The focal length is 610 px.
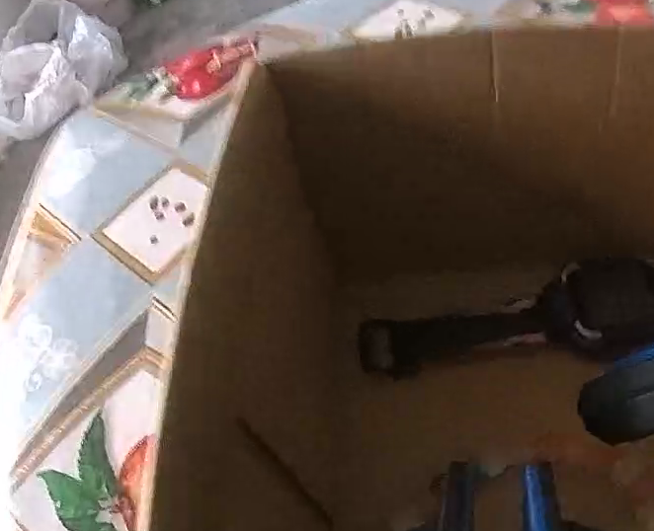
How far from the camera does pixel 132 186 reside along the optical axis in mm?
347

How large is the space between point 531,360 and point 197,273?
138 mm

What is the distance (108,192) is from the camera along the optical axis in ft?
1.148

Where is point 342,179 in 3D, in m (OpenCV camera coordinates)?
(0.005, -0.031, 0.217)

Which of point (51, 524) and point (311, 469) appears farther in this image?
point (51, 524)

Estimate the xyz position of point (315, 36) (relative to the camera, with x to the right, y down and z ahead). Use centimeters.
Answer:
(-1.5, -16.2, 41.5)

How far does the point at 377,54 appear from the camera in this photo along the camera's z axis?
0.183 m

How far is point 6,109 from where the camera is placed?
133.3 cm

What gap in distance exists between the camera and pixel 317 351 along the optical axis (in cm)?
21.2

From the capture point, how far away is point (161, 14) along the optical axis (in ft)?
5.442

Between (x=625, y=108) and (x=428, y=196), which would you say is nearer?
(x=625, y=108)

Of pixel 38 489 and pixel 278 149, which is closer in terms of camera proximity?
pixel 278 149

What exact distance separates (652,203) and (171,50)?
58.00 inches

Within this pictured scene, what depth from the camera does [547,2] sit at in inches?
15.46

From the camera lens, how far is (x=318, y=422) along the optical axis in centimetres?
20.0

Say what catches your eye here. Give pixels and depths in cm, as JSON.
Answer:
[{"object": "round tabletop", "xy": [94, 268], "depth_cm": 31.3}]

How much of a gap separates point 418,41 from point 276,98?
4.8cm
